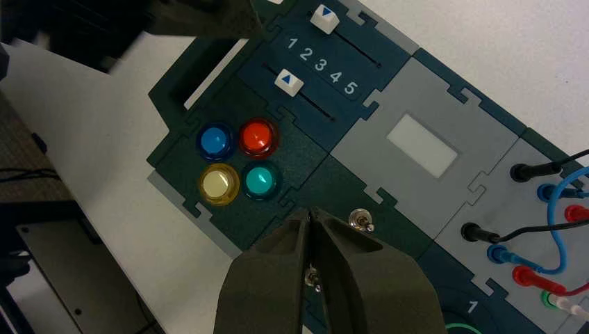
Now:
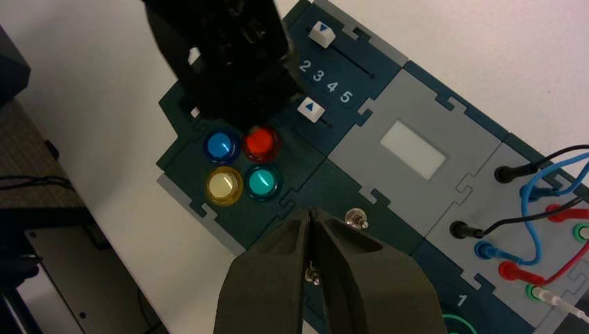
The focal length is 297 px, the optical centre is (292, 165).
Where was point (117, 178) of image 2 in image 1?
[108, 173]
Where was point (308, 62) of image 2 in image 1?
[310, 50]
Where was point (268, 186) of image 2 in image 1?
[266, 185]
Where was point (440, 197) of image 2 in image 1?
[451, 197]
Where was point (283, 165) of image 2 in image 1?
[282, 162]
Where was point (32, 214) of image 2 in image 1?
[23, 209]
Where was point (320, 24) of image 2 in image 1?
[323, 8]
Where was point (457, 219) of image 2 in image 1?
[469, 221]
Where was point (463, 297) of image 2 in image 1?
[474, 303]
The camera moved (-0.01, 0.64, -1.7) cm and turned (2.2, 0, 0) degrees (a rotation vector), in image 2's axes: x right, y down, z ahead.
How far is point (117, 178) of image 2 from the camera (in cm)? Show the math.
Match in image 1: (108, 173)
Lens distortion: small
With the camera's turn undone = (108, 173) rotated by (-2.2, 0, 0) degrees = (108, 184)
Shift in x = 108 - 117 = -9 px, too small to triangulate
Depth by eye ≈ 34.3 cm
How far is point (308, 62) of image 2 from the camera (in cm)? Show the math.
Match in image 1: (310, 50)
Lens distortion: small
With the camera's turn undone = (310, 50) rotated by (-2.2, 0, 0) degrees = (310, 63)
Shift in x = 310 - 308 = 2 px, too small to triangulate
Depth by eye ≈ 25.3 cm
